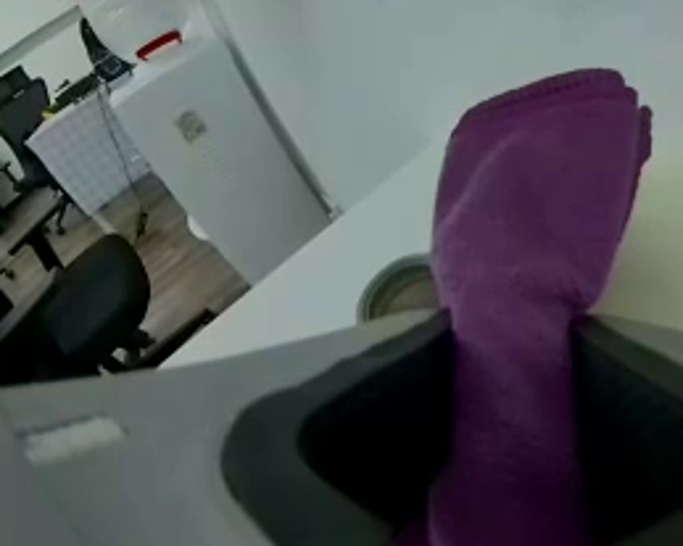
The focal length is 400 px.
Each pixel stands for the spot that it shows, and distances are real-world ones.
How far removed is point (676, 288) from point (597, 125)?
2.97 inches

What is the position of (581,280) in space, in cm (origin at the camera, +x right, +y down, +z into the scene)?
(6.1, 0.6, 9.4)

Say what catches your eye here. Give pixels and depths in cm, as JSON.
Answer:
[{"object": "purple cloth", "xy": [536, 243], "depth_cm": 9.6}]

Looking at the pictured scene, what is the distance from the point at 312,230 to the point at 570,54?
1.09 m

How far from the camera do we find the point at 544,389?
0.327 ft

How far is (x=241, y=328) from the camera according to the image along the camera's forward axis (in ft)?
1.02

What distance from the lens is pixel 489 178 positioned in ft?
0.34

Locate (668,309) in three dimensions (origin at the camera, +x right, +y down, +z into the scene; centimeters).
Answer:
(10.7, 2.2, 11.2)

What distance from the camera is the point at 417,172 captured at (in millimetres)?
318

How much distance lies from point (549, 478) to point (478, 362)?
0.125 ft

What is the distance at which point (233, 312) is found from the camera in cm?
32.7

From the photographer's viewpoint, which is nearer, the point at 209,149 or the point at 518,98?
the point at 518,98

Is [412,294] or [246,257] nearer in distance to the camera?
[412,294]

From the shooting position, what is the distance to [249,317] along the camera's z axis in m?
0.32

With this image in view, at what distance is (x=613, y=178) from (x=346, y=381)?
8.0cm

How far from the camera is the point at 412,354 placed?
0.10 m

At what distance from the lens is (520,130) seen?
0.10m

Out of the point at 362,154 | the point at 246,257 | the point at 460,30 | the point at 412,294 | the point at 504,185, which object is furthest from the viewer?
the point at 246,257
